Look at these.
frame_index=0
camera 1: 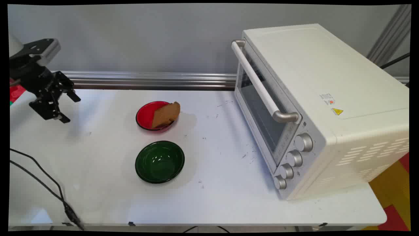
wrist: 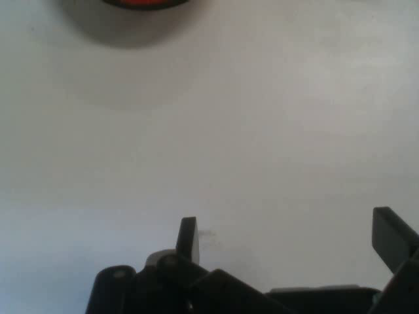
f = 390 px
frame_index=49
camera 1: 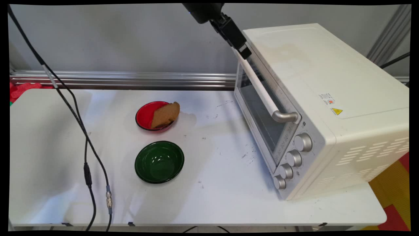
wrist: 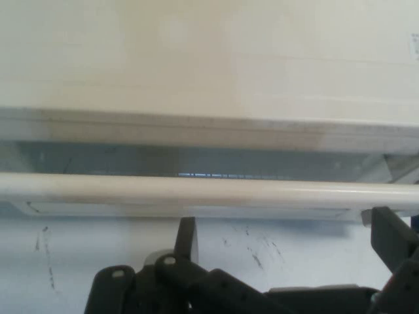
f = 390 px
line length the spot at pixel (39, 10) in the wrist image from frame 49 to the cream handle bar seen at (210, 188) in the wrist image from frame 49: 18.6 cm
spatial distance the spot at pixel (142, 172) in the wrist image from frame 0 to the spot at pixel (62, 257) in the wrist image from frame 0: 10.4 cm
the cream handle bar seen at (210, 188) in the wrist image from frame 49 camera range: 28.3 cm
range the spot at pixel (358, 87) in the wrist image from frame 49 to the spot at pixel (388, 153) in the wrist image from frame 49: 6.9 cm
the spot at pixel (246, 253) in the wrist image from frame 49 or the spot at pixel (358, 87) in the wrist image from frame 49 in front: The spot at pixel (358, 87) in the wrist image from frame 49
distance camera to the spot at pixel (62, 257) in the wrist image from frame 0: 35.7 cm
